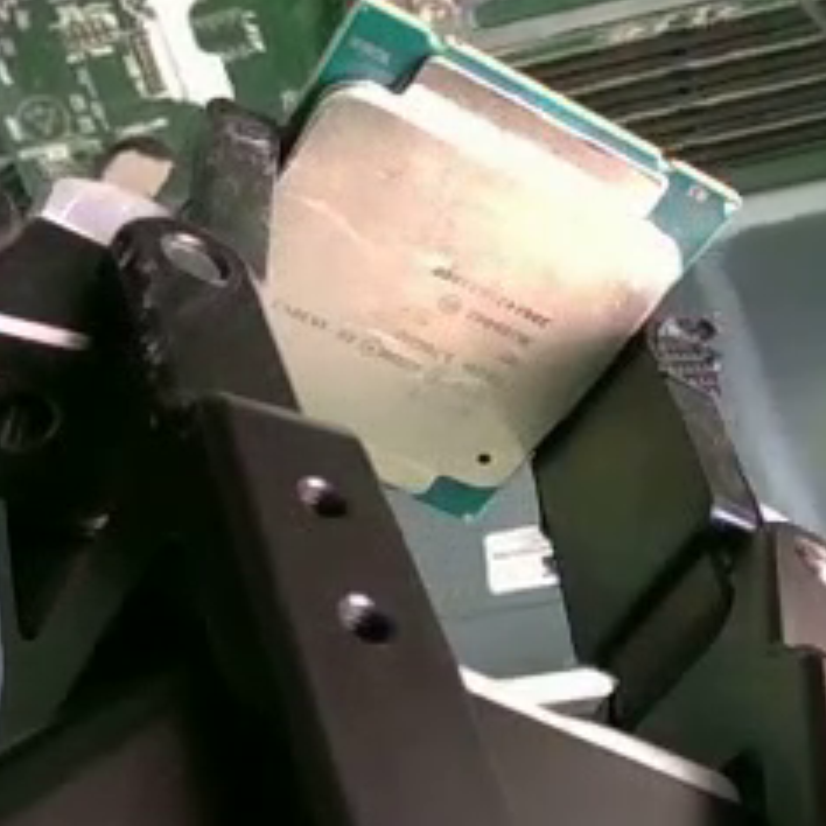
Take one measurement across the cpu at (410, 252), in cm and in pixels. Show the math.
Actual size ≈ 4.2 cm
Edge pixels: (278, 178), (608, 363)
Size in the image = √((608 - 278)² + (363 - 178)²) = 378 px
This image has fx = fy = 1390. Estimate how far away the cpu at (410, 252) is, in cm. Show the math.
Depth = focal length · actual size / size in the image = 1390 · 4.2 / 378 = 15.4 cm
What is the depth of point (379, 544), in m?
0.087
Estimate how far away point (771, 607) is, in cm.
11.1
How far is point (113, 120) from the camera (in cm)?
33.4
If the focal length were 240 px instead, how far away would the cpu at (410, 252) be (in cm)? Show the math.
Depth = focal length · actual size / size in the image = 240 · 4.2 / 378 = 2.7 cm
